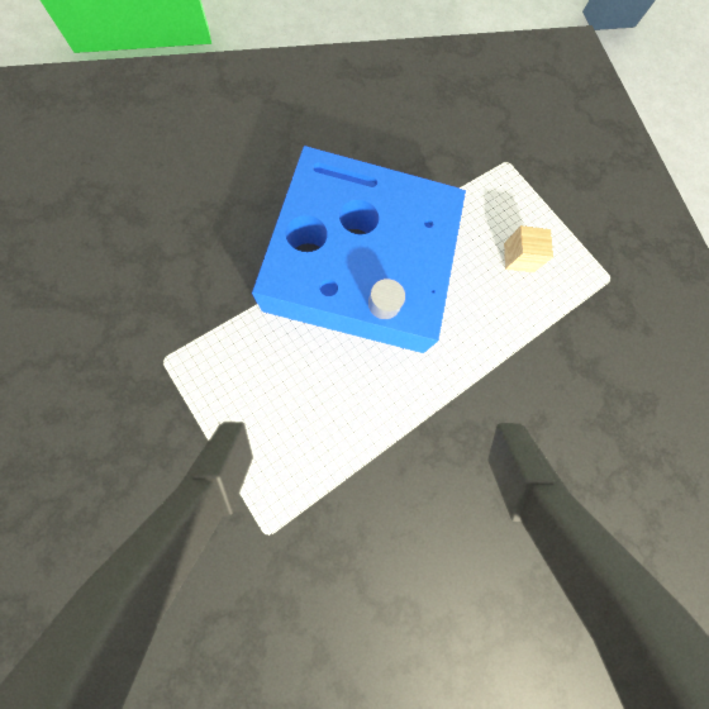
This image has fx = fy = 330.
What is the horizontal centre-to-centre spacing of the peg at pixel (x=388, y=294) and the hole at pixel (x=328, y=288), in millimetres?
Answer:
58
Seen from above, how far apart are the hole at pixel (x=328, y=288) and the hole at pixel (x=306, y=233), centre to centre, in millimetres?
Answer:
65
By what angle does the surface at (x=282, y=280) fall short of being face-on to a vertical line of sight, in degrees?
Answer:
0
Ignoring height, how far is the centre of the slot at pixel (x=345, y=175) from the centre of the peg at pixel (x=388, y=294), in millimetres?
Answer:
157
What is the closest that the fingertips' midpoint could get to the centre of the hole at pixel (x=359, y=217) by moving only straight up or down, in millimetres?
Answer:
231
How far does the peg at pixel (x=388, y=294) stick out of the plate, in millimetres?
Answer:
22
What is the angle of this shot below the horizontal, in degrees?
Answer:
75
